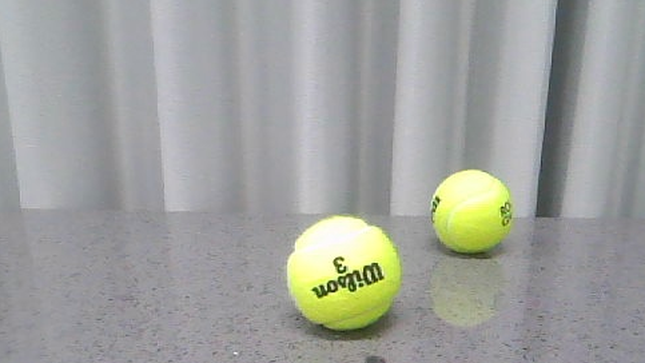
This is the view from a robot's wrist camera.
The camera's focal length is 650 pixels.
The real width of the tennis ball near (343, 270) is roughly 66 millimetres.
